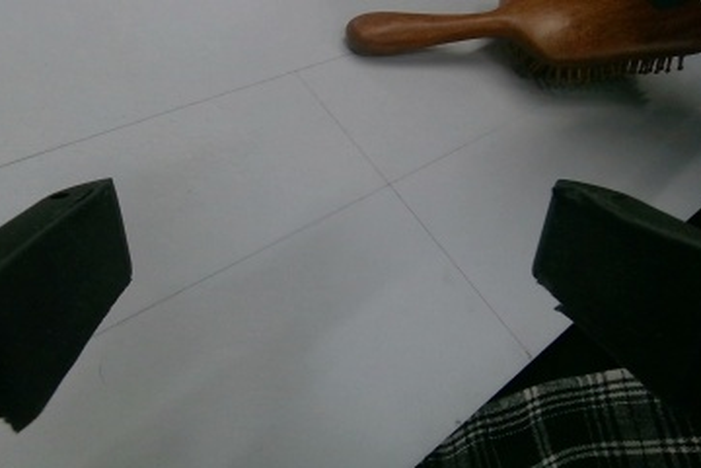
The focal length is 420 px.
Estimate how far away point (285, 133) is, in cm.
23.0
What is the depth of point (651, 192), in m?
0.260
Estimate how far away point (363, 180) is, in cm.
22.5
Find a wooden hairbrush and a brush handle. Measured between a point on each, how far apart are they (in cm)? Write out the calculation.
Wooden hairbrush: pixel (587, 39), depth ≈ 25.8 cm
Brush handle: pixel (382, 34), depth ≈ 26.3 cm
Gap in the image plane ≈ 12.5 cm
Depth gap = 26.3 - 25.8 = 0.5 cm
Total distance = sqrt(gap in the image plane^2 + depth gap^2) = sqrt(12.5^2 + 0.5^2) = 12.5 cm
